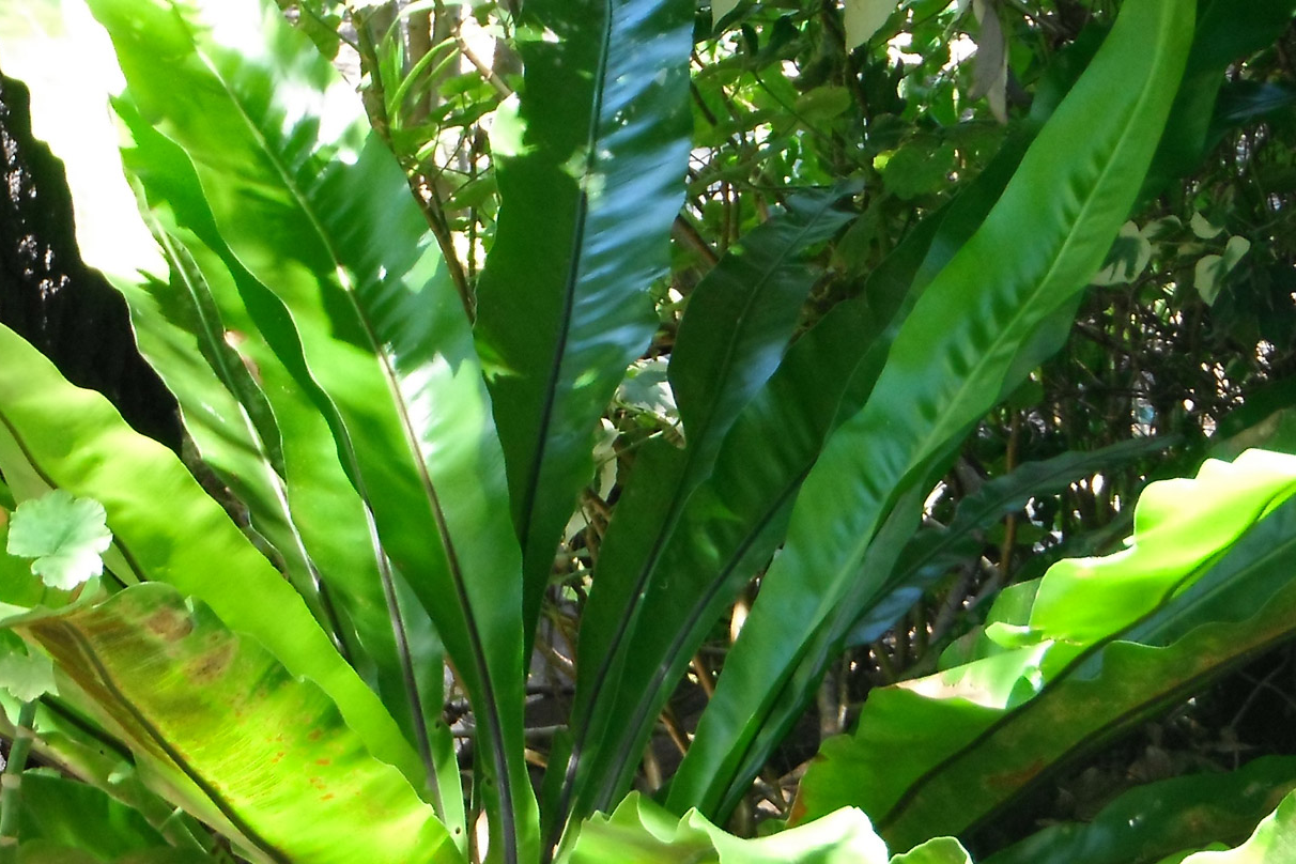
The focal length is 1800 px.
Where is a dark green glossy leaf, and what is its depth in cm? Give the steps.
Position in the image: (309, 461)
Edges: (124, 104), (463, 843)
Size in the image = sqrt((463 - 124)^2 + (843 - 104)^2) = 813 px
True size ≈ 41.4 cm
Depth = focal length * true size / size in the image = 1800 * 41.4 / 813 = 91.7 cm
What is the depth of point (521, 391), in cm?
97.6
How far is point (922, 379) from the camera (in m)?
0.840
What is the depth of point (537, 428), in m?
0.977
